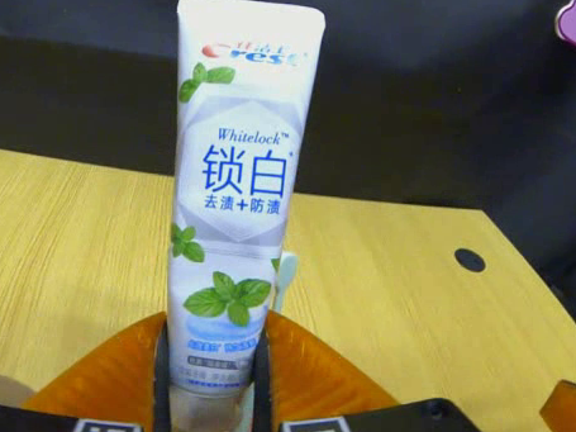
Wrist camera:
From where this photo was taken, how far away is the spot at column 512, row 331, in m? The camera is 0.463m from the spot at column 512, row 331.
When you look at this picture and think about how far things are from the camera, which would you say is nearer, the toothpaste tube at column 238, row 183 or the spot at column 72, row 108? That's the toothpaste tube at column 238, row 183.
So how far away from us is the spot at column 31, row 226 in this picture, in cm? Roughly 37.8cm.
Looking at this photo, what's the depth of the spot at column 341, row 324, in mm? Roughly 409mm from the viewpoint.
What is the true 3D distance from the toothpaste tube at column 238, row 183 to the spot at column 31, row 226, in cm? 38.9cm or so.
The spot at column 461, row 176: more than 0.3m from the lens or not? yes
